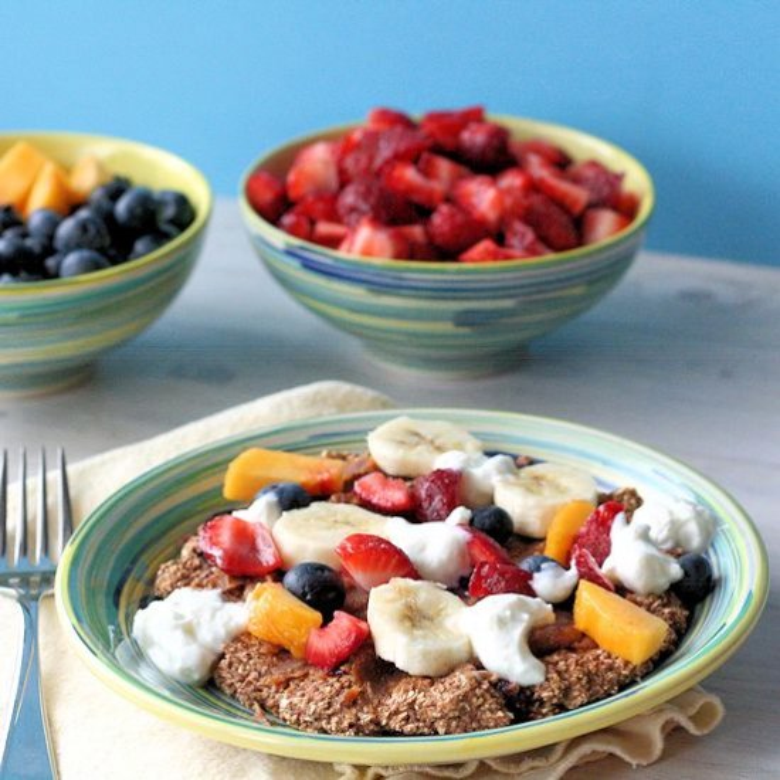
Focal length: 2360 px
The spot at (600, 186) or the banana slice at (322, 531): which one is nearer the camera?
The banana slice at (322, 531), by the look of it.
Looking at this photo, what's the depth of the bowl of mixed berries at (447, 231)? Round it.
It's about 88 centimeters away.
Can you tell how far the orange melon cube at (281, 471) is from the camera? Round it.
The orange melon cube at (281, 471) sits about 73 centimeters away.
Depth reading at the strawberry slice at (238, 546)? Round it.
Roughly 69 centimeters.
Find which of the spot at (78, 399) and the spot at (342, 455) lies farther from the camera.
the spot at (78, 399)
What's the depth of the spot at (721, 91) in this frame? Round it.
It's about 99 centimeters away.
